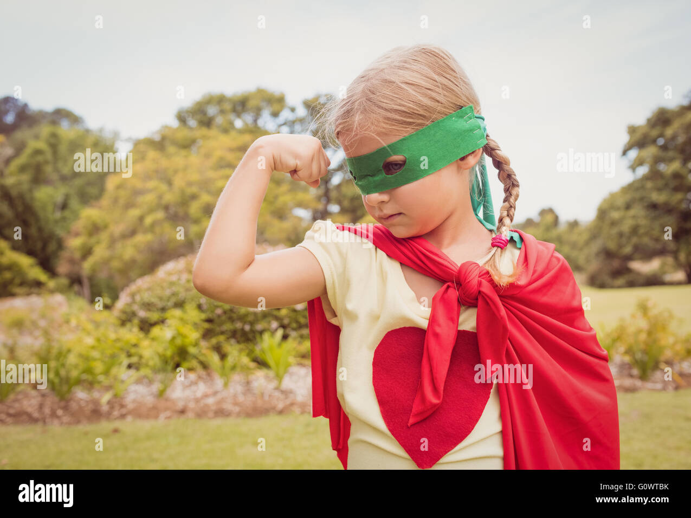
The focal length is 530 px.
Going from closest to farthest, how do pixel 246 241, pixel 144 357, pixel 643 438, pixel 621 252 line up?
pixel 246 241
pixel 643 438
pixel 144 357
pixel 621 252

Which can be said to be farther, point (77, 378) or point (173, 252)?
point (173, 252)

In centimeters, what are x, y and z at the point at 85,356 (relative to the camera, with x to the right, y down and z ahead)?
(-288, 108, 587)

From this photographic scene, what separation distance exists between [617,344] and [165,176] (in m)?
8.90

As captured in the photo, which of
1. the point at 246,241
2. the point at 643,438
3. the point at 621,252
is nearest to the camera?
the point at 246,241

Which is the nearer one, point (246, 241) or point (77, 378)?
point (246, 241)

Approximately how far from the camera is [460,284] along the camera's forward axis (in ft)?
5.06

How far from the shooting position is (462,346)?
156cm

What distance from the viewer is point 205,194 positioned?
399 inches

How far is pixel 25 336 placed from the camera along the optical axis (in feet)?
24.4

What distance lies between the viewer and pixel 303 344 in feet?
22.5

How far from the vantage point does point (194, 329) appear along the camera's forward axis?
6.39m

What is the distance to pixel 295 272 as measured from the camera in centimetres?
153

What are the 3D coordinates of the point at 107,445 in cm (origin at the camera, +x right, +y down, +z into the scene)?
(-208, 163, 462)

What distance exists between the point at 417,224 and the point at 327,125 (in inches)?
17.8

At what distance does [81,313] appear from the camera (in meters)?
7.27

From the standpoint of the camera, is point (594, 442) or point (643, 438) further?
point (643, 438)

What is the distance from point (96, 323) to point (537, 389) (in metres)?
7.16

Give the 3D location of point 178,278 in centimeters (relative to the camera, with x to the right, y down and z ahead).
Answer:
(-220, 25, 696)

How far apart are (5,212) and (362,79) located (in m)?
15.9

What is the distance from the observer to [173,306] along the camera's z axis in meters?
6.75

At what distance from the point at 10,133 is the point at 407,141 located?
22.1 metres

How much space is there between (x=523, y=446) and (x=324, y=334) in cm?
68
